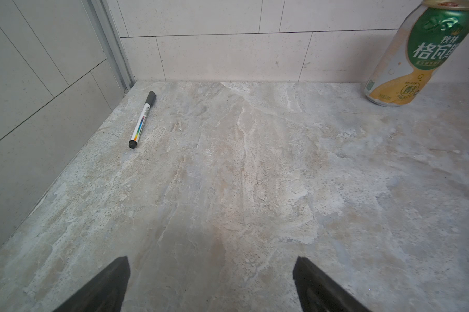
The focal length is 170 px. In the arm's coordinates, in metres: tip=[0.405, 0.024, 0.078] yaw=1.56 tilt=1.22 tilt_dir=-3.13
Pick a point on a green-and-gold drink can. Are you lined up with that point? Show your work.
Green-and-gold drink can: pixel (413, 54)
Spot straight below the gripper: (215, 292)
Gap right in the image: about 0.272 m
Gap up in the image: about 0.227 m
Image right, in the arm's axes = (cos(yaw), sin(yaw)) = (cos(1.56), sin(1.56)) = (0.011, 1.000)
Image up, in the arm's axes = (-sin(yaw), cos(yaw)) = (-1.000, 0.011)
Move = gap right * image right + gap up * image up = 0.272 * (0.011, 1.000) + 0.227 * (-1.000, 0.011) = (-0.224, 0.274) m
New position = tip + move = (0.405, 0.024) + (-0.224, 0.274) = (0.181, 0.298) m
Length of the move = sqrt((-0.224)^2 + 0.274^2) = 0.354 m
Lined up (within 0.02 m)? 0.354 >= 0.02, so no
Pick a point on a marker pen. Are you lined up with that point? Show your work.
Marker pen: pixel (142, 120)
Spot straight below the gripper: (215, 292)
Gap right in the image: about -0.114 m
Gap up in the image: about 0.226 m
Image right, in the arm's axes = (cos(yaw), sin(yaw)) = (cos(1.56), sin(1.56)) = (0.011, 1.000)
Image up, in the arm's axes = (-sin(yaw), cos(yaw)) = (-1.000, 0.011)
Move = gap right * image right + gap up * image up = -0.114 * (0.011, 1.000) + 0.226 * (-1.000, 0.011) = (-0.227, -0.112) m
New position = tip + move = (0.405, 0.024) + (-0.227, -0.112) = (0.178, -0.088) m
Length of the move = sqrt((-0.227)^2 + (-0.112)^2) = 0.253 m
Lined up (within 0.02 m)? 0.253 >= 0.02, so no
